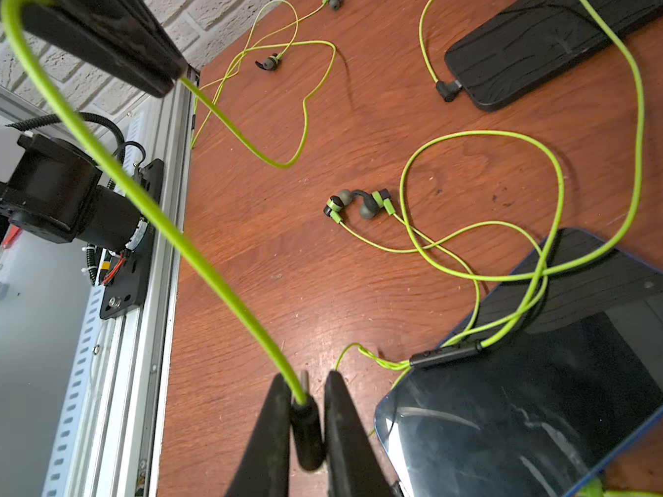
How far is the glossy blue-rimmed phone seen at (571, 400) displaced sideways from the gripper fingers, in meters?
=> 0.108 m to the right
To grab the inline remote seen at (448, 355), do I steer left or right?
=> right
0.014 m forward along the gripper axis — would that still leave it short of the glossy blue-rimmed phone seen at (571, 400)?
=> yes
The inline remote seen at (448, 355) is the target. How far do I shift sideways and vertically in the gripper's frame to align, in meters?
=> 0.067 m to the right and 0.048 m down
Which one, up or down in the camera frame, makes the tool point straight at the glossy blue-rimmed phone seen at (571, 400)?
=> down
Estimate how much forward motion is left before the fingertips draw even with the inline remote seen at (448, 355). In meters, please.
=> approximately 0.054 m
